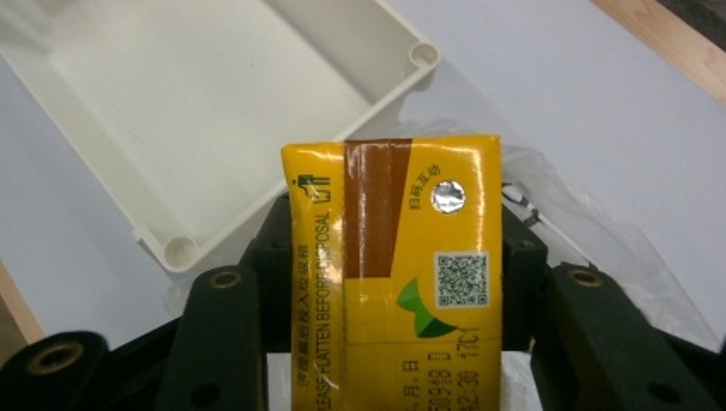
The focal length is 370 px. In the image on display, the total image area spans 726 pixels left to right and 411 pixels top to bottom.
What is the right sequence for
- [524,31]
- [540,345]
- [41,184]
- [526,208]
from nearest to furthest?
1. [540,345]
2. [526,208]
3. [41,184]
4. [524,31]

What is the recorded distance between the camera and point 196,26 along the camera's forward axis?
1.034 feet

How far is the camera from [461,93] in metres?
0.301

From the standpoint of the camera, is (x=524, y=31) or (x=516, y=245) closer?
(x=516, y=245)

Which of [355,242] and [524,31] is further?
[524,31]

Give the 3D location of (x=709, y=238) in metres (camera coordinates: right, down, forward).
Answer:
(0.249, 0.024, 0.265)

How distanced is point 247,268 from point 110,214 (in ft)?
0.834

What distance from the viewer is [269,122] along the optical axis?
28.9 centimetres

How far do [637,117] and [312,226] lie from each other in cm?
32.5

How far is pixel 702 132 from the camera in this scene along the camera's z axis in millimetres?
289

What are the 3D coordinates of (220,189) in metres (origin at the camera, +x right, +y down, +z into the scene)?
(-0.105, -0.012, 0.274)

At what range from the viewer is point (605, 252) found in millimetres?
218

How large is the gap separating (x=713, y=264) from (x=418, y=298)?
0.301m

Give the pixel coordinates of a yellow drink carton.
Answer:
(394, 264)

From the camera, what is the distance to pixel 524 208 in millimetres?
258

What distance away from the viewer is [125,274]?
25.9cm

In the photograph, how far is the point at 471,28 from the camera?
1.045 ft

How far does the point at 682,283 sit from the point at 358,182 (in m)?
0.294
